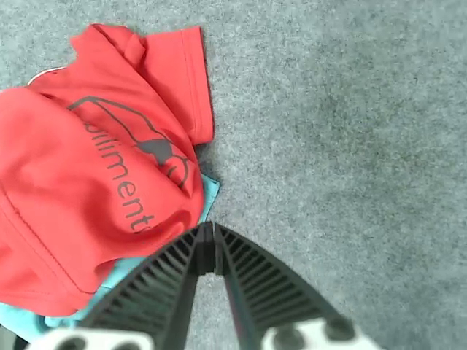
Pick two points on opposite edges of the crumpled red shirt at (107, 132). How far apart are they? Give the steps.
Real size ≈ 17.8 cm
Edges: (107, 25), (107, 276)
Size in pixels = 276 - 25 = 251 px
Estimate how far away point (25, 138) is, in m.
0.204
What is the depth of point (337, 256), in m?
0.264
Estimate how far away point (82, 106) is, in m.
0.221
